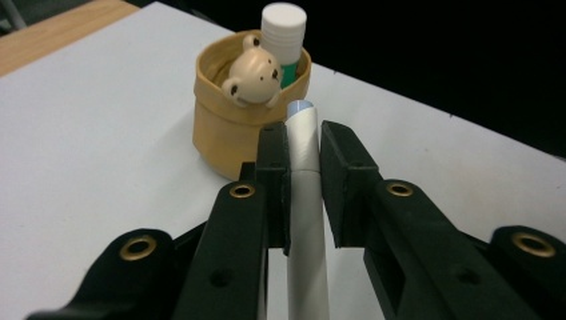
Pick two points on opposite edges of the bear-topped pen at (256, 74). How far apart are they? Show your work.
Actual size ≈ 2.7 cm
Endpoints: (232, 62), (280, 86)
Size in the image = √((280 − 232)² + (86 − 62)²) = 54 px
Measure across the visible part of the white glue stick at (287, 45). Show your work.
Actual size ≈ 2.5 cm
Endpoints: (261, 42), (302, 47)
Size in the image = √((302 − 261)² + (47 − 42)²) = 41 px
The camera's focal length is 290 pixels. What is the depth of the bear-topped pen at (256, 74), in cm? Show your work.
Depth = focal length × actual size / size in the image = 290 × 2.7 / 54 = 14.5 cm
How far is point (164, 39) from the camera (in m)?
0.32
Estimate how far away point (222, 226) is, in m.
0.07
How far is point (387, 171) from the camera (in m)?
0.24
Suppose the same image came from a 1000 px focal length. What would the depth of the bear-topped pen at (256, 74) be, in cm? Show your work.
Depth = focal length × actual size / size in the image = 1000 × 2.7 / 54 = 50.0 cm
